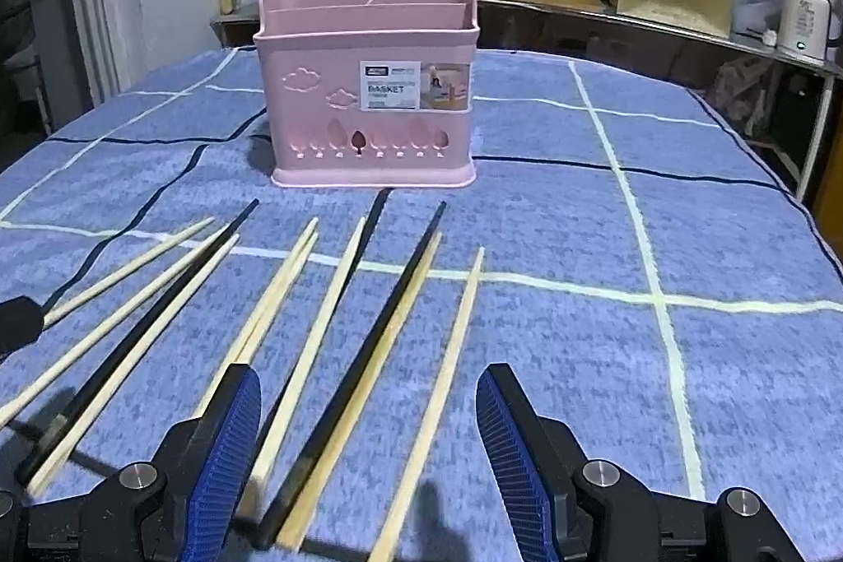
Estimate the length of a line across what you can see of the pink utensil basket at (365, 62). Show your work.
Physical size ≈ 13.6 cm
Edges: (262, 80), (470, 81)
Apparent size = √((470 − 262)² + (81 − 80)²) = 208 px
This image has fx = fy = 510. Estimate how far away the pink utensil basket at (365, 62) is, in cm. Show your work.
Distance from the camera = focal length × physical size ÷ apparent size = 510 × 13.6 ÷ 208 = 33.3 cm
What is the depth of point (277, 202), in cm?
33.8
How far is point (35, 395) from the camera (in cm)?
20.2
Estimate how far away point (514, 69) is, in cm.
58.0
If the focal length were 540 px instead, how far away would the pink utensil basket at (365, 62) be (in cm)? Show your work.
Distance from the camera = focal length × physical size ÷ apparent size = 540 × 13.6 ÷ 208 = 35.3 cm
